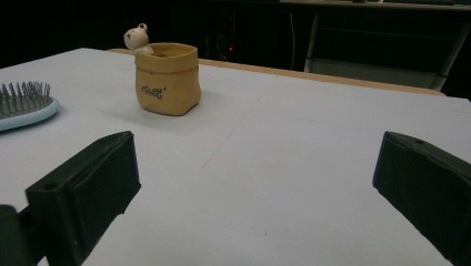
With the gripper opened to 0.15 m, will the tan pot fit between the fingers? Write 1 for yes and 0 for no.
1
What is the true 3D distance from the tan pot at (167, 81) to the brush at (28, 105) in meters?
About 0.172 m, straight-line.
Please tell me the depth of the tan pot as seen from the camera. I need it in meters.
Close to 0.286 m.
